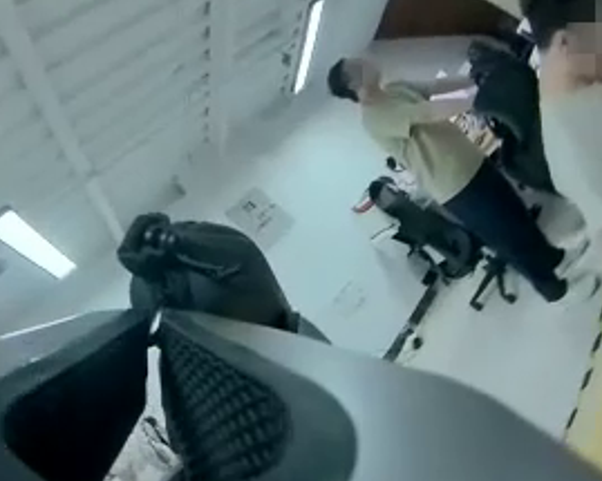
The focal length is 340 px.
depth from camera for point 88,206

2.75 m.

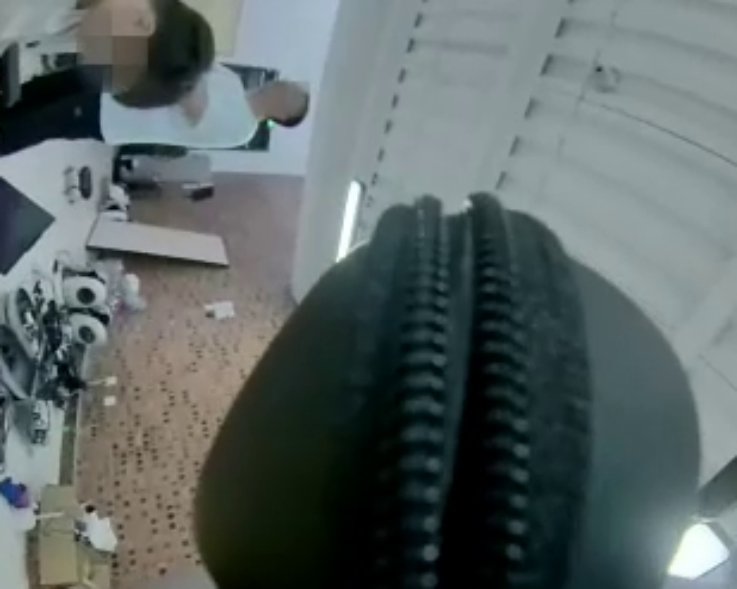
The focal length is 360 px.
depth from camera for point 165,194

6.16 m.

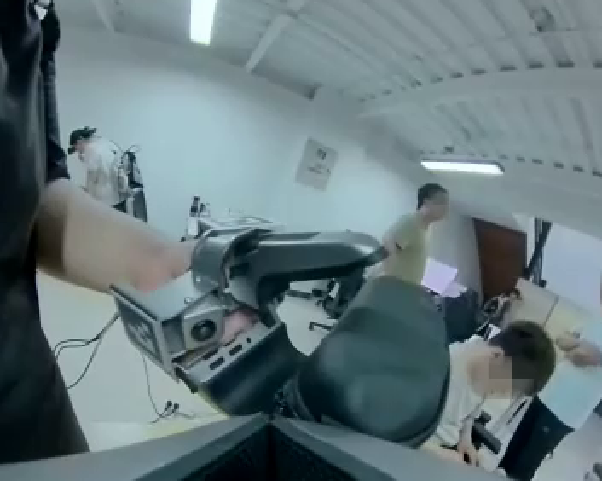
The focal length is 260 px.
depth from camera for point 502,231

4.95 m.

